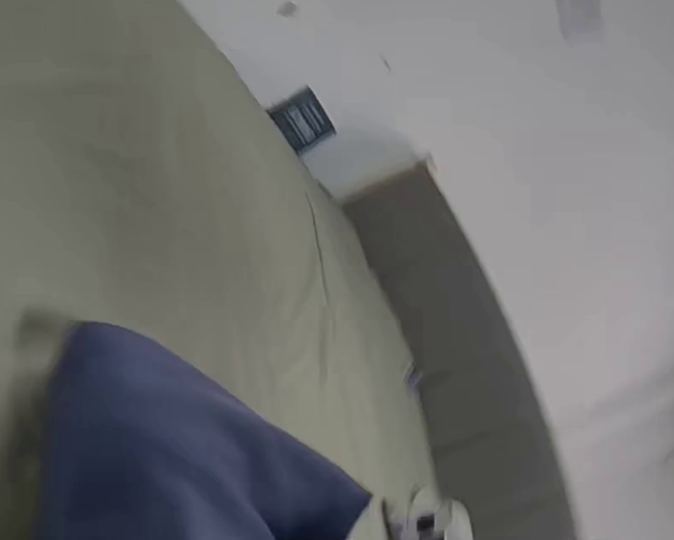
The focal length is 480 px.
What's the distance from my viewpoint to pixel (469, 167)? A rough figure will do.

162 cm

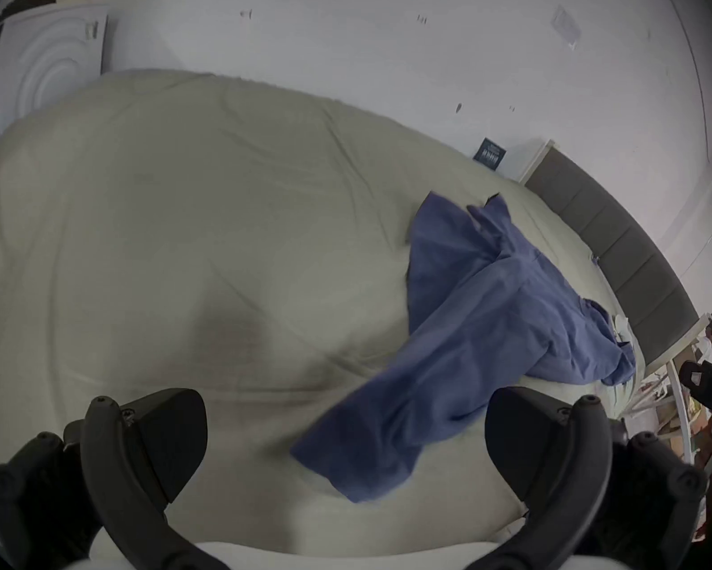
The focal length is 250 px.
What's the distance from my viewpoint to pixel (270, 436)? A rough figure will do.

13 cm

